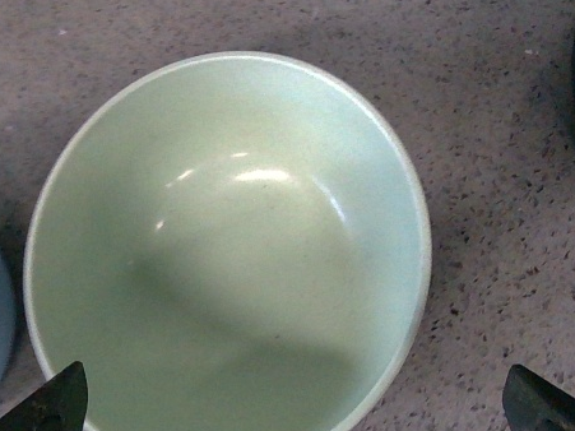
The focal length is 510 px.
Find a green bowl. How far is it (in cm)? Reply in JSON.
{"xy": [228, 249], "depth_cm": 21.2}
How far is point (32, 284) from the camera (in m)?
0.175
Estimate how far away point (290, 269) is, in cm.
20.3
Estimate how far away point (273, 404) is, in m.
0.182
